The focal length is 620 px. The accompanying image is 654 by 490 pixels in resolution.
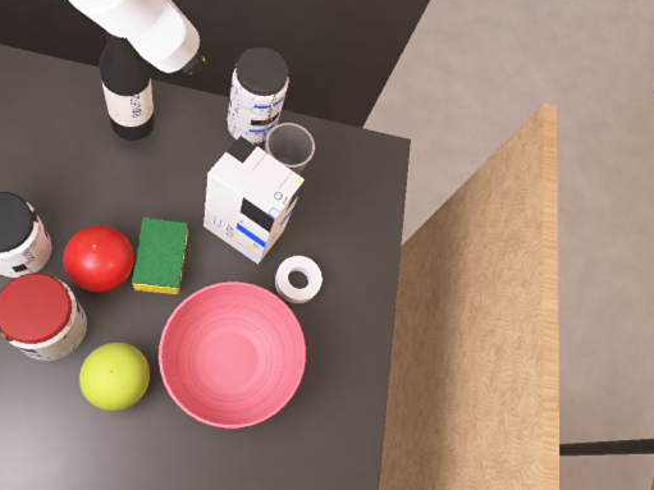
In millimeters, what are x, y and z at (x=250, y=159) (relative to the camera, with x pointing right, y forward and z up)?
(-90, 722, 100)

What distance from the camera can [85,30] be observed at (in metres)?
1.281

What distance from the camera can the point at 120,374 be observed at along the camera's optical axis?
709 mm

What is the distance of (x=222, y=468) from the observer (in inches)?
30.17

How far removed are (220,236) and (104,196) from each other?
0.167 meters

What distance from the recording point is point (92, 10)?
0.475 metres

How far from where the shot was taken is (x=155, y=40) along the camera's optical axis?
1.692 ft

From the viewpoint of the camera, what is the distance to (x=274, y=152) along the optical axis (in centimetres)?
90.1

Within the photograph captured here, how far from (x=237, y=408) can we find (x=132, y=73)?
1.412 feet

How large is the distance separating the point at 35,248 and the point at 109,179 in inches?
6.22

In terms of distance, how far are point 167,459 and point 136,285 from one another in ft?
0.717

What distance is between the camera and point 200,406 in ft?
2.489

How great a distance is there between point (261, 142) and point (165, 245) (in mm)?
219

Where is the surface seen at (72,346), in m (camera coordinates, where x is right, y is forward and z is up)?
(-0.308, 0.749, -0.122)

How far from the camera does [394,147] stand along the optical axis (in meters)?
0.974

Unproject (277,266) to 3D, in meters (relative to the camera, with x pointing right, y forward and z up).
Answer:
(-0.070, 0.868, -0.030)

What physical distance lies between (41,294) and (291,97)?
861mm

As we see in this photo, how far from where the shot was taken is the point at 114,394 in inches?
27.79
